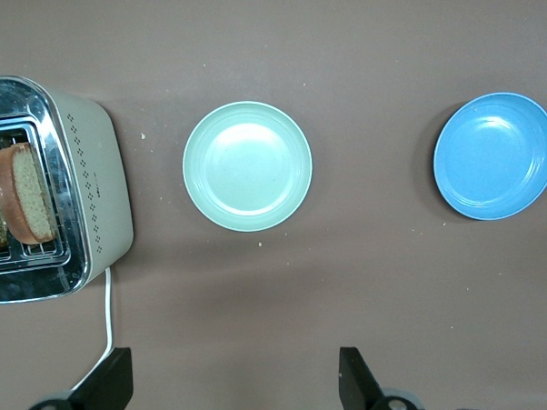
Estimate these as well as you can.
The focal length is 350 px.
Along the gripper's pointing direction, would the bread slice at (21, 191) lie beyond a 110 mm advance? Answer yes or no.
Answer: Yes
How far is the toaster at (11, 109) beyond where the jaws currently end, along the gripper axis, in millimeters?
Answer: 213 mm
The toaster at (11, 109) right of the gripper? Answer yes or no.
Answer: No
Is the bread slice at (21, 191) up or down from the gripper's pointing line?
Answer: Up
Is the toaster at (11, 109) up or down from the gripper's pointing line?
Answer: Up
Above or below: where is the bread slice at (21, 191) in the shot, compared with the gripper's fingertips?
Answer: Above
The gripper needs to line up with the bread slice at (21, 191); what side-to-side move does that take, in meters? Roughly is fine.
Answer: Left by 0.22 m
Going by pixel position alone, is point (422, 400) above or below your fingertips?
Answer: Below
